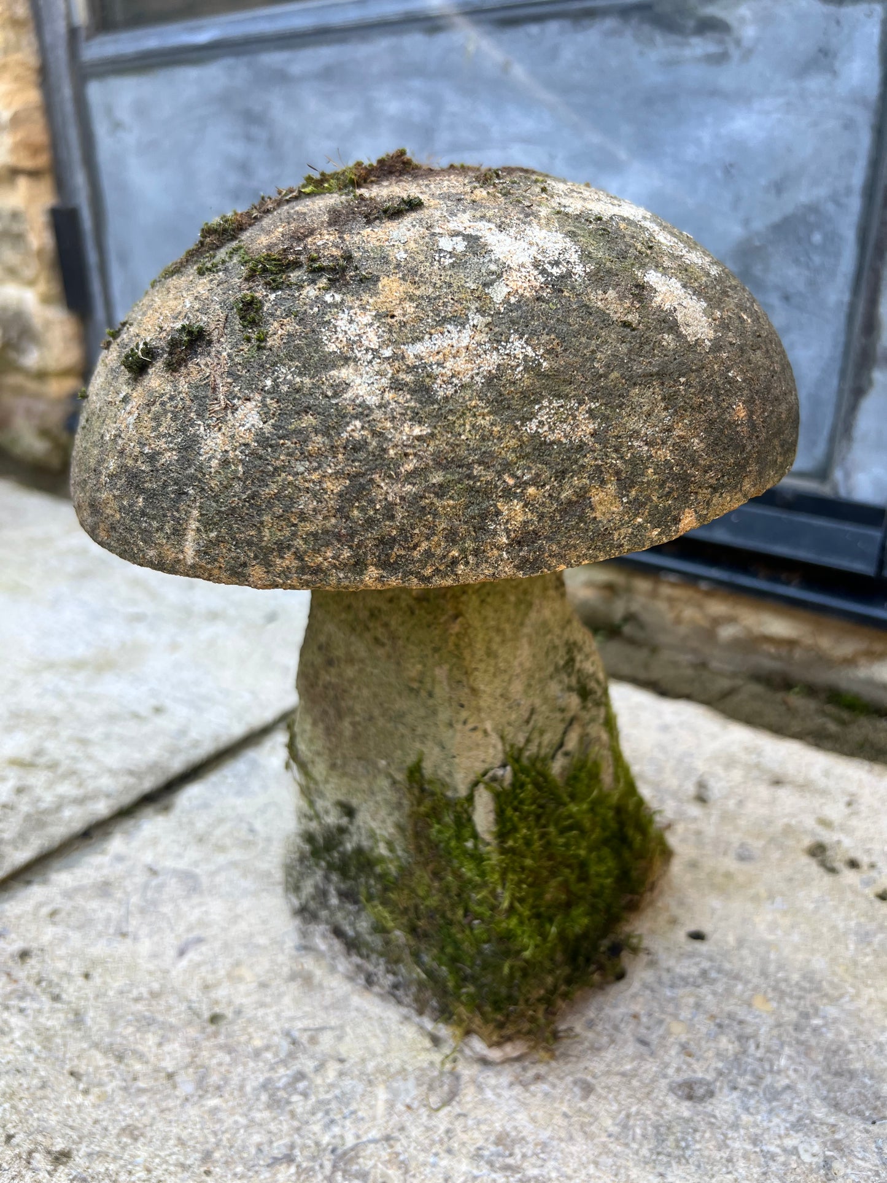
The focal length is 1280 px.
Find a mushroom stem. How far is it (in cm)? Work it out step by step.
Location: (461, 791)
Edges: (419, 592), (515, 1032)
Size in pixels = √((515 − 419)² + (1032 − 592)²) = 450 px
True size ≈ 25.9 cm
Depth = focal length × true size ÷ size in pixels = 1280 × 25.9 ÷ 450 = 73.7 cm
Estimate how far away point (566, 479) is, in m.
0.546
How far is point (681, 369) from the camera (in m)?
0.569
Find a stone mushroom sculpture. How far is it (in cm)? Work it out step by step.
Location: (441, 535)
Edges: (399, 151), (491, 1039)
Size in pixels = √((491 − 399)² + (1039 − 151)²) = 893 px
True size ≈ 40.7 cm
Depth = focal length × true size ÷ size in pixels = 1280 × 40.7 ÷ 893 = 58.3 cm
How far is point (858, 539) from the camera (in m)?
1.004
